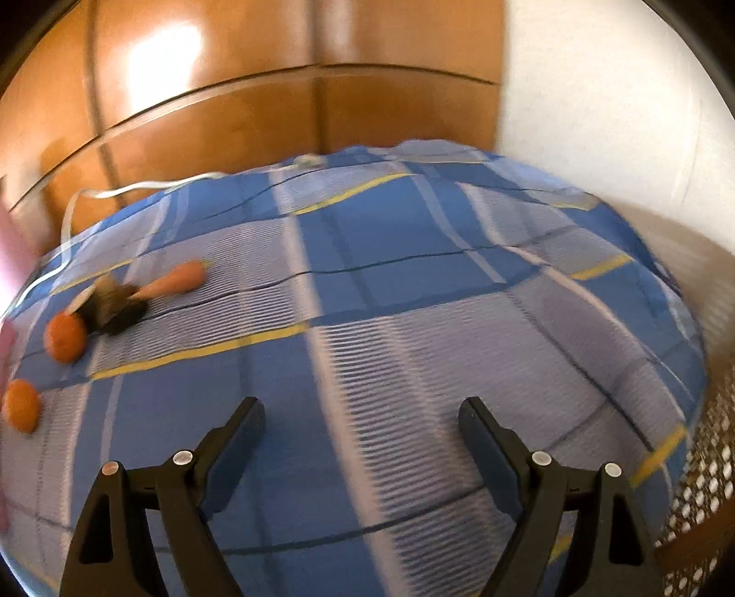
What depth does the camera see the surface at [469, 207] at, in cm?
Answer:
23.7 cm.
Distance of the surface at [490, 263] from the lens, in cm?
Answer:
20.3 cm.
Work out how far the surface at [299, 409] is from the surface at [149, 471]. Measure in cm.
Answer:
7.5 cm.
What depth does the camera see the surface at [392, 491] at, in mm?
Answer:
95 mm.
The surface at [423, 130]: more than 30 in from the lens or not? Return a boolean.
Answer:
False
